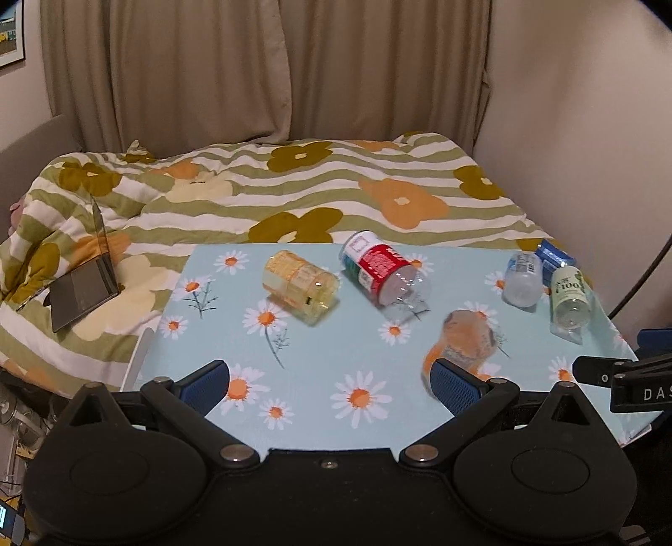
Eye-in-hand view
- Figure out the depth difference between point (216,41) and the closer red-label cup at (382,273)
A rough figure will do. Reply in plain English.
- By about 57 cm.
- Figure out the depth difference between the laptop at (83,286) and the closer orange cup at (464,338)
A rough figure will do. Reply in plain English.
- By about 39 cm.
- Figure out the depth difference between point (415,35) and the closer yellow cup at (300,286)
A rough figure will do. Reply in plain English.
- By about 69 cm.
- Figure out the depth difference between point (513,129) and the closer point (552,99)
A rough figure will do. Reply in plain English.
- By about 27 cm.
- Figure out the depth difference between point (405,36) and the closer point (194,384)
A rough figure will do. Reply in plain English.
- By about 94 cm.
- Estimate how far from the lens point (124,219) is. A rough figure will do. Reply in plain English.
- The camera is 87 cm from point (124,219).
